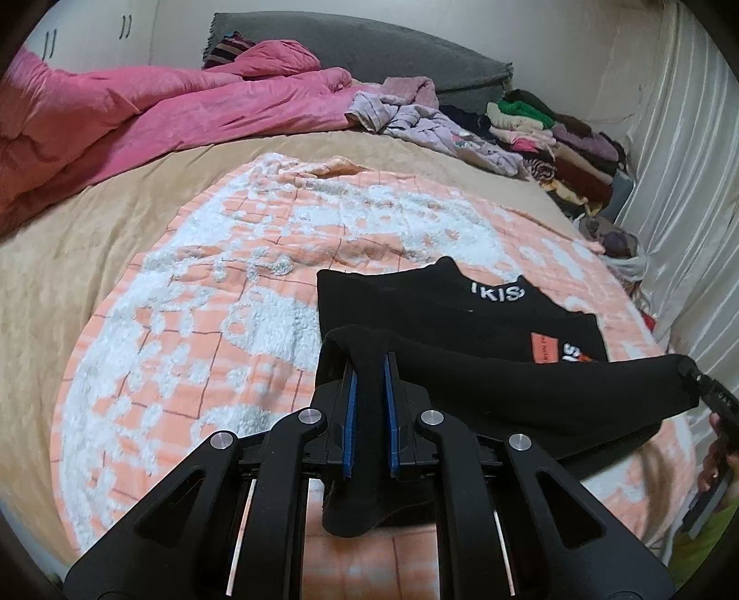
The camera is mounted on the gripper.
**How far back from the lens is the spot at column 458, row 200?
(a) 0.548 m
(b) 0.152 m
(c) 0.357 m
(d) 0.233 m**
a

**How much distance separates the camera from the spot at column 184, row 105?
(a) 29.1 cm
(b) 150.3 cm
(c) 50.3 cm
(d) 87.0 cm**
c

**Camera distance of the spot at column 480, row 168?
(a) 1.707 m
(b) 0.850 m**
b

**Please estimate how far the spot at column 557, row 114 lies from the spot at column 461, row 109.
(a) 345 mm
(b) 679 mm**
b

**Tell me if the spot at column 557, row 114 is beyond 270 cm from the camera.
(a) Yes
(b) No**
b

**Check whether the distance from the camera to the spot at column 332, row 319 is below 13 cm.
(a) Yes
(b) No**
b

